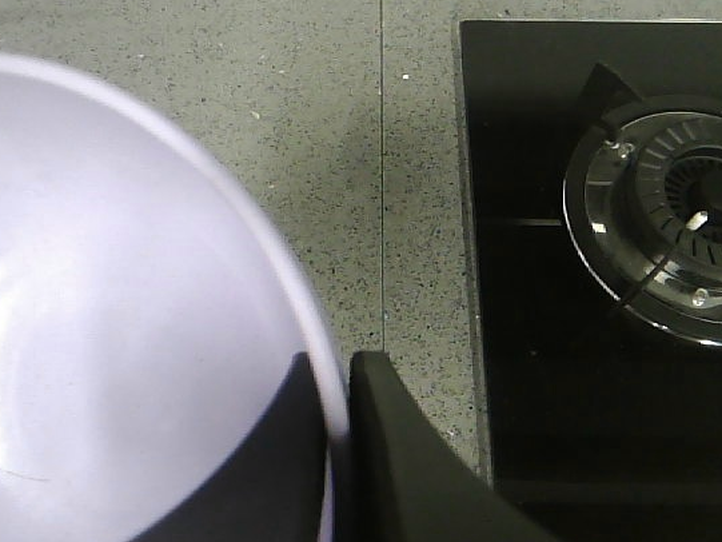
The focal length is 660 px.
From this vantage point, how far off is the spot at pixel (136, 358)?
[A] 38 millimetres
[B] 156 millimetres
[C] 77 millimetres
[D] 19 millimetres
[B]
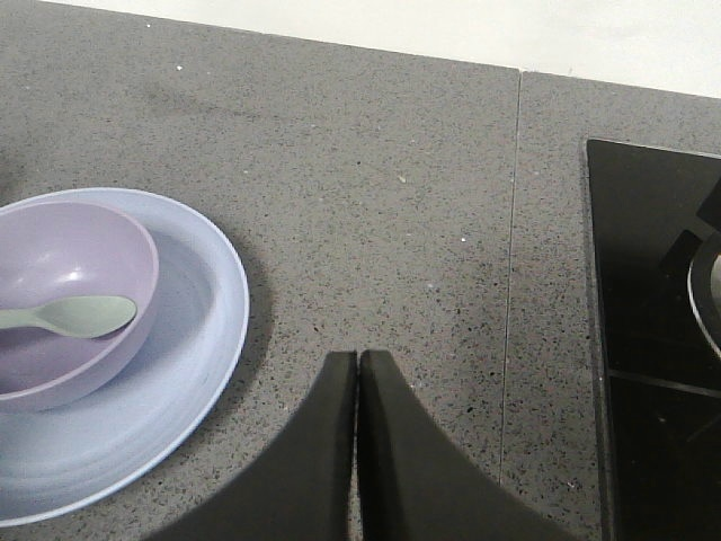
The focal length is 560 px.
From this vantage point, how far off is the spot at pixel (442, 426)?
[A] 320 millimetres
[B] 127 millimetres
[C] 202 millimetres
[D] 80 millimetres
[A]
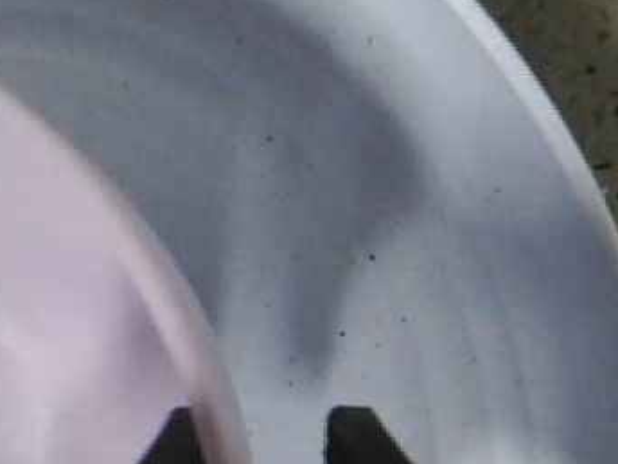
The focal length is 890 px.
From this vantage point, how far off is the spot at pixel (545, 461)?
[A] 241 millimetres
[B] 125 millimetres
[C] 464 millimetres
[B]
